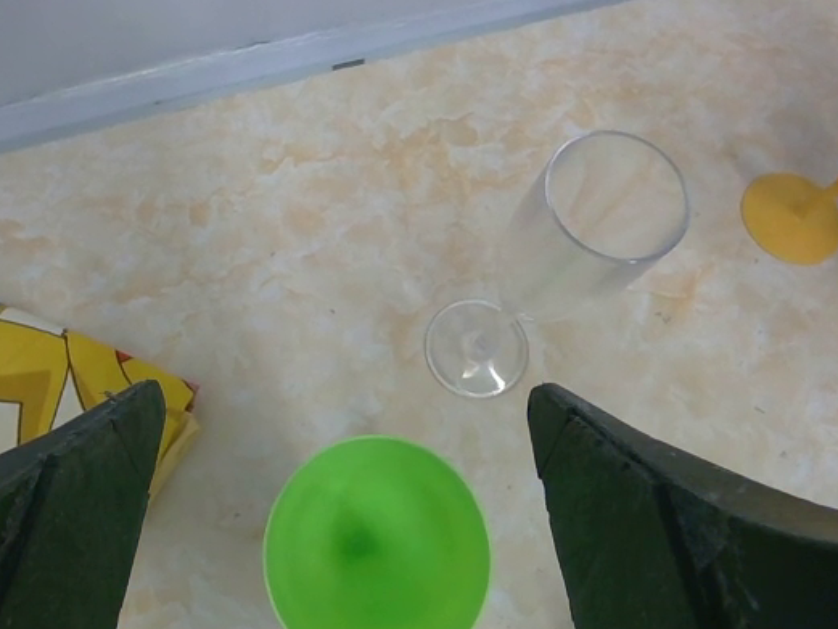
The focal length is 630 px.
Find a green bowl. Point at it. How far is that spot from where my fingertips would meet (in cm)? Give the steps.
Where the fingertips would meet: pixel (346, 400), depth ≈ 14.9 cm
Green bowl: pixel (375, 542), depth ≈ 25.7 cm
Forward = object depth - fingertip depth = 25.7 - 14.9 = 10.8 cm
Right of the fingertips ≈ 1.2 cm
Down from the fingertips ≈ 7.2 cm
Distance = sqrt(forward^2 + right^2 + down^2) = sqrt(10.8^2 + 1.2^2 + 7.2^2) = 13.0 cm
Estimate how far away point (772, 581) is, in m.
0.064
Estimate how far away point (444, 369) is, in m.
0.416
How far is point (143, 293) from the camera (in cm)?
42.4
